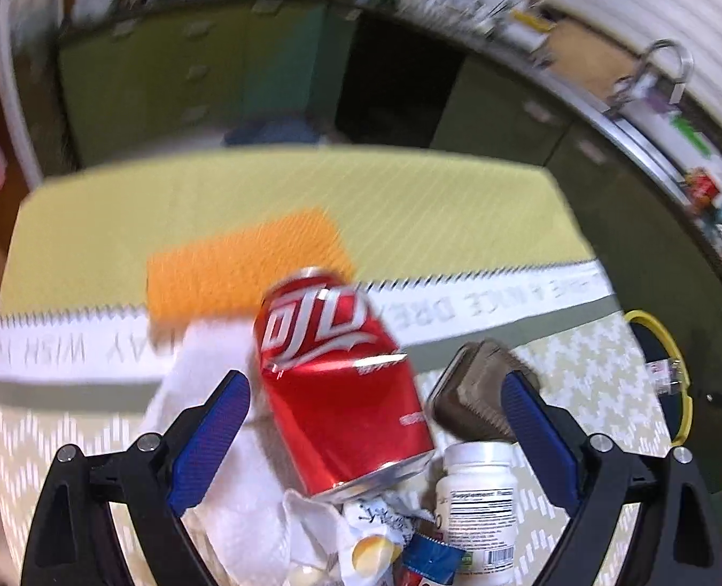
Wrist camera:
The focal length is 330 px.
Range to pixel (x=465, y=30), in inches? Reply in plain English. Relative to the camera, pixel (x=465, y=30) sits at a depth of 39.4 in.
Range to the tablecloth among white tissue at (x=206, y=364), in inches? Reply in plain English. Relative to the camera, the tablecloth among white tissue at (x=206, y=364) sits at a depth of 6.9 in.
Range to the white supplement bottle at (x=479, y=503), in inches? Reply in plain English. Relative to the camera, the white supplement bottle at (x=479, y=503) sits at a depth of 5.2 in.
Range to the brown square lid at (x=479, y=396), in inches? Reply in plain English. Relative to the camera, the brown square lid at (x=479, y=396) sits at a depth of 7.2 in.
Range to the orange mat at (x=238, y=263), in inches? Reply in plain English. Relative to the camera, the orange mat at (x=238, y=263) sits at a depth of 8.1 in.
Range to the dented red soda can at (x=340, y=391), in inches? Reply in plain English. Relative to the camera, the dented red soda can at (x=340, y=391) sits at a depth of 5.5 in.
